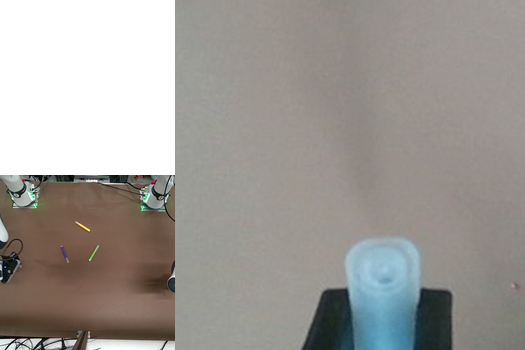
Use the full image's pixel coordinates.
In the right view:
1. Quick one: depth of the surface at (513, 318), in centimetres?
36.7 centimetres.
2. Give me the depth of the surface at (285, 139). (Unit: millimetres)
398 millimetres.
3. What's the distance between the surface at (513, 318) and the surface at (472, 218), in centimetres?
5.7 centimetres.
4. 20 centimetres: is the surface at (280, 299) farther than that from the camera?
Yes.
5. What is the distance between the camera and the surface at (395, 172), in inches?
14.8 inches.
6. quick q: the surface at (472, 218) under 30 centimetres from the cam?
No.
